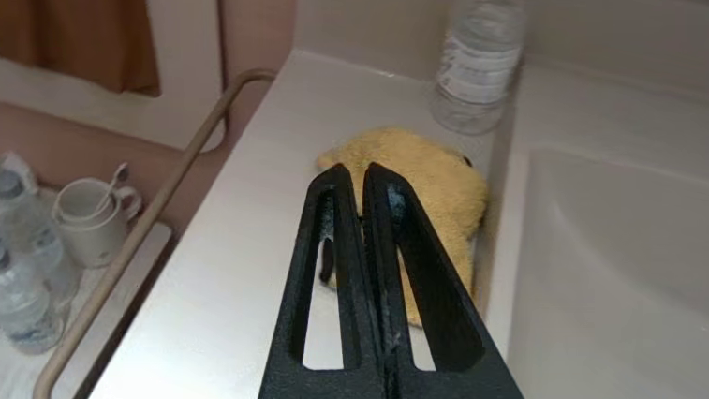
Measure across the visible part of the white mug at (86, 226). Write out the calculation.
Real size ≈ 11.9 cm
Edge pixels: (72, 255), (108, 183)
Apparent size = √((108 - 72)² + (255 - 183)²) = 80 px
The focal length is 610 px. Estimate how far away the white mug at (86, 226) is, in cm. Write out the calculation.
Depth = focal length × real size / apparent size = 610 × 11.9 / 80 = 90.7 cm
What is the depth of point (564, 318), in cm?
46.2
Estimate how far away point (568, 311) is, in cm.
47.0
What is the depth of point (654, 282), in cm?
49.4
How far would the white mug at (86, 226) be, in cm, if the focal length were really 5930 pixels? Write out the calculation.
Depth = focal length × real size / apparent size = 5930 × 11.9 / 80 = 882.1 cm
